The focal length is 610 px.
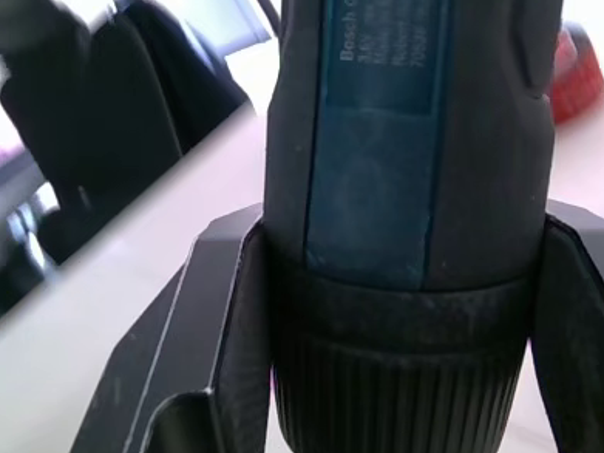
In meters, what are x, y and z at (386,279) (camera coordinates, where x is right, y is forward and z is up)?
(0.010, 0.073, -0.006)

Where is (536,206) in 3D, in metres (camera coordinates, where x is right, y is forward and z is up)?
(0.030, 0.075, 0.003)

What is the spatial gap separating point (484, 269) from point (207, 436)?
3.7 centimetres

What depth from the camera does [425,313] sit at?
74 millimetres

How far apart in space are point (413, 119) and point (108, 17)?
3.445 feet

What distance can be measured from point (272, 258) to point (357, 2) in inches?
1.36

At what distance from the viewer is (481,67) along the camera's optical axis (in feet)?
0.217

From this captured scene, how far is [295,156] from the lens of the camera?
7.7 cm

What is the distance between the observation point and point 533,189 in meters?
0.073

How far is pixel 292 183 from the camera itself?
78 mm

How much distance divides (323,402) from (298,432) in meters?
0.011

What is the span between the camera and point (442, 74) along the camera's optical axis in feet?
0.215

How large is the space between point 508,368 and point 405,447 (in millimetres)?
18

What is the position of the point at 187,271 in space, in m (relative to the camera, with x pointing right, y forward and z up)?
(-0.014, 0.078, -0.006)

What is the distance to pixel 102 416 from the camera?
6.3cm

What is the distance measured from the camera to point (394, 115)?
6.7cm

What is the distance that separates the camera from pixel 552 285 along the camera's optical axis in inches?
2.97
